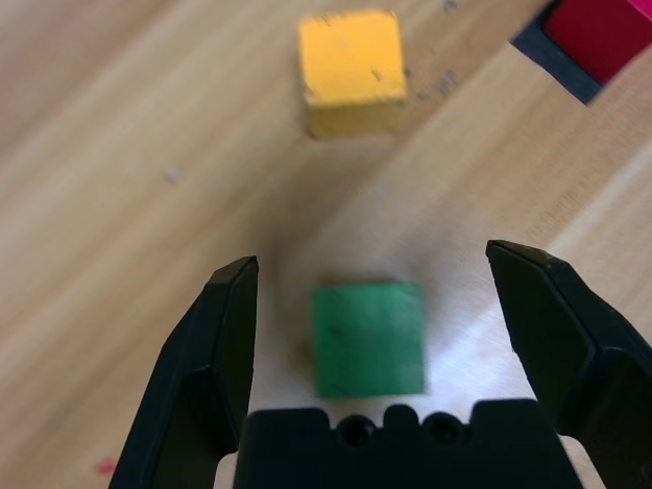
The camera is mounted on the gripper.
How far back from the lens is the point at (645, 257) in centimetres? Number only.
18
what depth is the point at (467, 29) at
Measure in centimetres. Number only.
20
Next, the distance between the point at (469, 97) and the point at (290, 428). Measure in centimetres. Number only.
18
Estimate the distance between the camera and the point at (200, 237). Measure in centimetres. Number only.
19
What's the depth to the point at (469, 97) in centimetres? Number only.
20
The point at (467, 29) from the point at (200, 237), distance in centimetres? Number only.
16
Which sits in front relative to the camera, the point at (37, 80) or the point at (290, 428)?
point at (290, 428)
